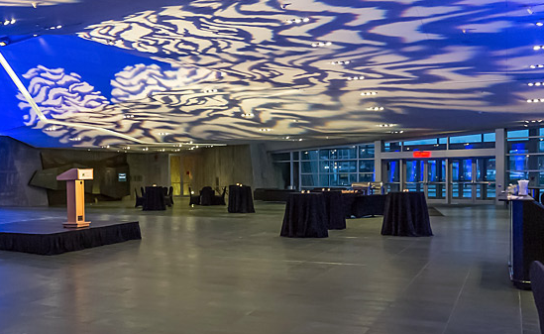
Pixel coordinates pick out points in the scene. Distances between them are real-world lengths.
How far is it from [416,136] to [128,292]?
2749 cm

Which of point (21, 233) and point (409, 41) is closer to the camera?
point (21, 233)

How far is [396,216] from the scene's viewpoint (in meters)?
14.7

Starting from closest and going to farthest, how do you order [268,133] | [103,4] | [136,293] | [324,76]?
[136,293]
[103,4]
[324,76]
[268,133]

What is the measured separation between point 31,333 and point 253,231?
10.5 m

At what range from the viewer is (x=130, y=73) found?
18142 mm

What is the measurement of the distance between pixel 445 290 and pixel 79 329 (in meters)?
4.21

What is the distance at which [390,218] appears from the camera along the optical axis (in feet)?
48.4

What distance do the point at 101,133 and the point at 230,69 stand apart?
1171 cm

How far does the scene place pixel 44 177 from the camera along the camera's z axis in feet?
98.8

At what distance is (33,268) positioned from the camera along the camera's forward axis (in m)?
8.91

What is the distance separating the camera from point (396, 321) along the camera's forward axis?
5.77 meters

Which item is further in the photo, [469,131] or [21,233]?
[469,131]

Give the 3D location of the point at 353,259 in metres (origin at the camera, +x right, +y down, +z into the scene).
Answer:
(1.27, 1.50, 10.42)

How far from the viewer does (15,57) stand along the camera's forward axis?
20324 mm

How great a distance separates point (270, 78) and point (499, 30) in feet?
21.5

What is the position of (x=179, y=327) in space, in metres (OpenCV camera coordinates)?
(-0.80, 1.38, 5.35)

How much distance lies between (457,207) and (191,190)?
51.4 feet

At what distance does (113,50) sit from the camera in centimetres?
1647

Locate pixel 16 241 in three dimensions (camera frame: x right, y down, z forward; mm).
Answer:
(-4579, 1320, 10873)

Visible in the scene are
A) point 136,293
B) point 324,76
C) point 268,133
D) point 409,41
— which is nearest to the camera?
point 136,293

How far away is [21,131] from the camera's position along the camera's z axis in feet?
87.9

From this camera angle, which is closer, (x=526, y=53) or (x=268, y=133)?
(x=526, y=53)
